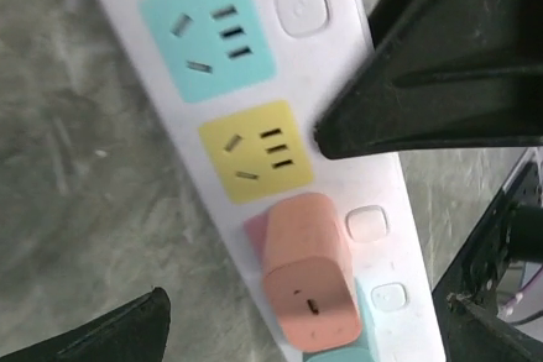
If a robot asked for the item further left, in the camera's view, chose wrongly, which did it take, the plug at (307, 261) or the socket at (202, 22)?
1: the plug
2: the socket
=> 1
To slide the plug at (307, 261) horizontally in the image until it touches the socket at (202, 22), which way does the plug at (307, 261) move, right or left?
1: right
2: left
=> 2
